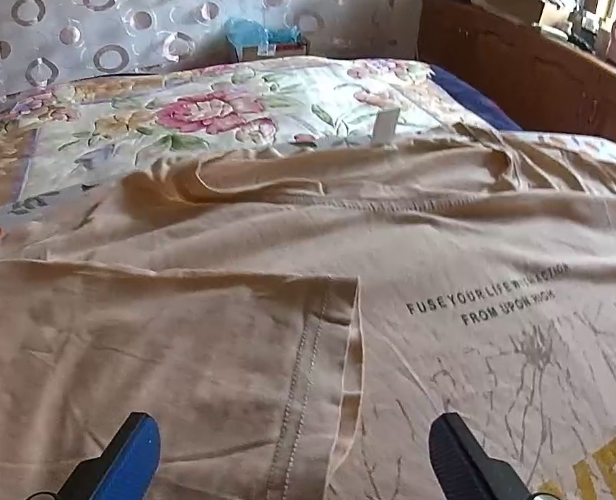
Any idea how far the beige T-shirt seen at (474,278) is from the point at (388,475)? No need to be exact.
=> My estimate is 106 mm.
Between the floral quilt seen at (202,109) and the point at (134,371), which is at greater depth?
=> The floral quilt seen at (202,109) is deeper.
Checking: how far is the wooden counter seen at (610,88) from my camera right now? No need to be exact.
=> Depth: 1094 mm.
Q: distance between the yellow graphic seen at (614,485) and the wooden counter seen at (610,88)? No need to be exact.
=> It's about 1499 mm.
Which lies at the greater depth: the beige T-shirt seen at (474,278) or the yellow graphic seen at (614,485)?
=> The beige T-shirt, I'd say.
